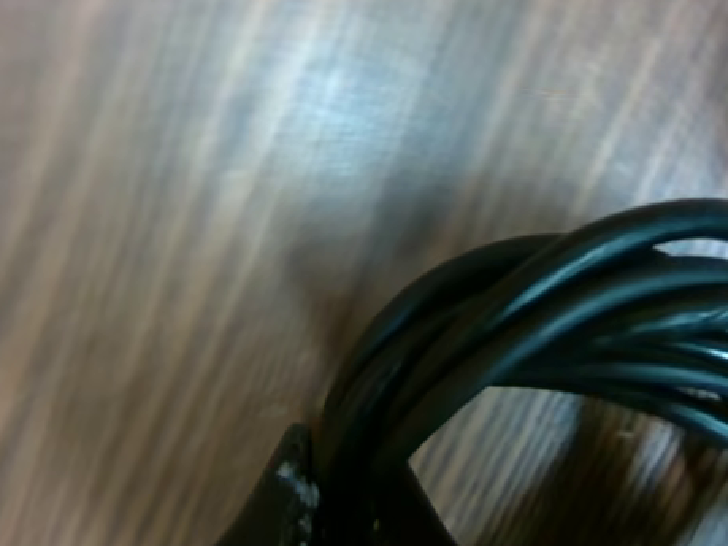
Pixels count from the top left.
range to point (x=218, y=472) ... 0.108 metres.
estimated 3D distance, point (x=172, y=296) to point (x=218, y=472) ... 0.038 metres.
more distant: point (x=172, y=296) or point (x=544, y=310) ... Point (x=172, y=296).
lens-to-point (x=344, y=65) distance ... 0.096 metres.
